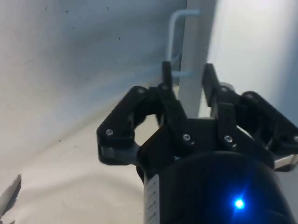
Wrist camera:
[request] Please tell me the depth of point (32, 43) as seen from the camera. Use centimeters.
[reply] ~42.2 centimeters.
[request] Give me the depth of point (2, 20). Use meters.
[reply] ~0.389 meters.
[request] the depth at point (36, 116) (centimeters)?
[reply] ~47.8 centimeters.
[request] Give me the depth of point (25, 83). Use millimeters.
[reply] ~444 millimeters.
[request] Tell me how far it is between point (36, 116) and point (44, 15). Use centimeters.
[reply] ~16.3 centimeters.
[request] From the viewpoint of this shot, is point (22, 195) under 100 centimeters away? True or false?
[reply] True.
